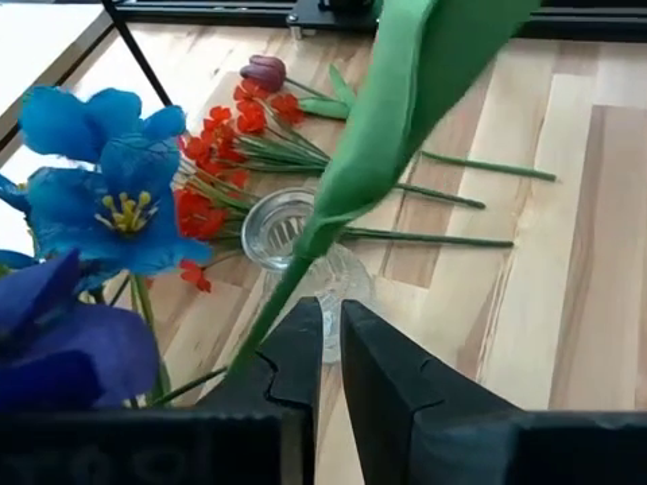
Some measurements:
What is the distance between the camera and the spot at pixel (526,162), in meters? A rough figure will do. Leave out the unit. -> 0.38
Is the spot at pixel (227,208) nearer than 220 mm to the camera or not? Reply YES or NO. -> NO
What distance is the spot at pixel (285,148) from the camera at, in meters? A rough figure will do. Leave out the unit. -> 0.42
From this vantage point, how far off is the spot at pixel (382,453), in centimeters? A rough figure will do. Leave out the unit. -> 8
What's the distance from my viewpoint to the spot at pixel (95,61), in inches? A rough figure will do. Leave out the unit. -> 23
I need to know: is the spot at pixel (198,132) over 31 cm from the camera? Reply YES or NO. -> YES
